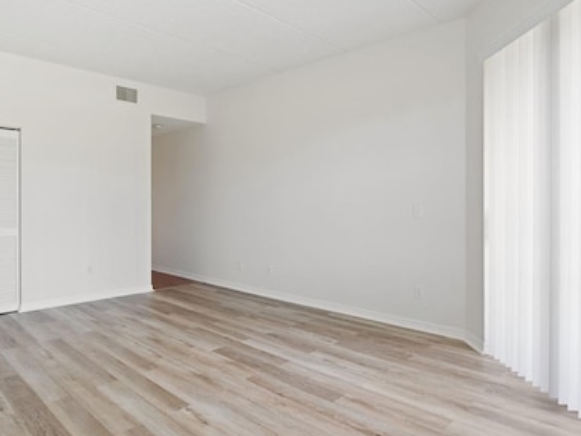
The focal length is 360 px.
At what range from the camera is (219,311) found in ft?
14.3

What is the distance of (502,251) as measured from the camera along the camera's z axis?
291 centimetres

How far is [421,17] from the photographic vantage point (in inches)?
133

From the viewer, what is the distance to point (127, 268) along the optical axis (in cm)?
519

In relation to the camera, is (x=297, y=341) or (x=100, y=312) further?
(x=100, y=312)

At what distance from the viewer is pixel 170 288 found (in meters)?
5.61

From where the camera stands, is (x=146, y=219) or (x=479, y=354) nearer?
(x=479, y=354)

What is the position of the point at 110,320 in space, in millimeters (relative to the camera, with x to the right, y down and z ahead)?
(-1965, 1109, 3945)

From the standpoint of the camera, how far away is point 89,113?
471 cm

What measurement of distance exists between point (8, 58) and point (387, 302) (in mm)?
5070

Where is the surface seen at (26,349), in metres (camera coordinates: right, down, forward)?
(-2.27, 1.12, 3.10)

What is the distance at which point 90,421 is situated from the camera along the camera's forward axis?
2041 millimetres

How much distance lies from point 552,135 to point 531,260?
868mm

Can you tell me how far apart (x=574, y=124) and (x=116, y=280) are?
5.24m

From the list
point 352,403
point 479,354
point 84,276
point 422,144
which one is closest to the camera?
point 352,403

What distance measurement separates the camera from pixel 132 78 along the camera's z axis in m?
5.02

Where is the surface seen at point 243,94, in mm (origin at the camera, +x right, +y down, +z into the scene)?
(-712, -1868, 5394)

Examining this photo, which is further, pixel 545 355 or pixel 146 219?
pixel 146 219

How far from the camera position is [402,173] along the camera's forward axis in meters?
3.78

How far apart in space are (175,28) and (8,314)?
368 cm

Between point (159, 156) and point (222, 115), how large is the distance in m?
2.06

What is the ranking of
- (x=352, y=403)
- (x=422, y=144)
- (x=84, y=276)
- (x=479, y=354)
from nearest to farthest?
1. (x=352, y=403)
2. (x=479, y=354)
3. (x=422, y=144)
4. (x=84, y=276)

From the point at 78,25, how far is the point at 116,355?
3.05 m
